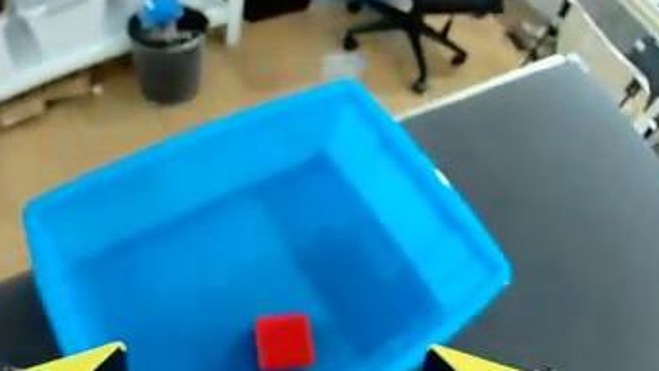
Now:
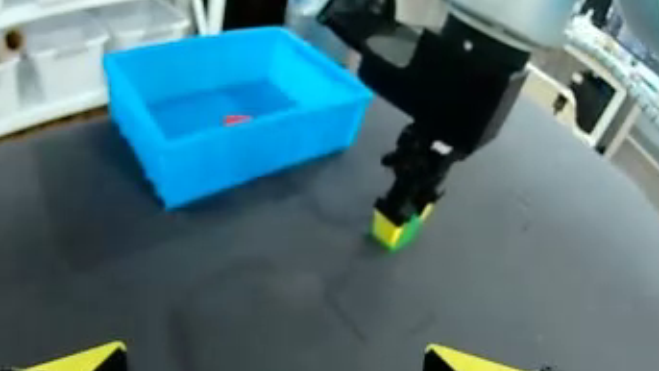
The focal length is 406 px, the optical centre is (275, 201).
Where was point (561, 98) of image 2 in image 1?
[635, 84]
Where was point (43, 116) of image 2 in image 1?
[44, 75]
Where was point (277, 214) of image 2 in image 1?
out of view
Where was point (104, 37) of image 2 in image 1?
out of view
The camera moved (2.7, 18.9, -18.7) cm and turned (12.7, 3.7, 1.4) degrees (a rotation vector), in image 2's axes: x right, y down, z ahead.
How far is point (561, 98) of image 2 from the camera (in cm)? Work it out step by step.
Match in image 1: (635, 84)
Lens distortion: too large to triangulate
Estimated depth ≈ 122.6 cm
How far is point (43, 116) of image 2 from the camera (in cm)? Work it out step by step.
Match in image 1: (44, 75)
Lens distortion: too large to triangulate
Estimated depth ≈ 130.4 cm
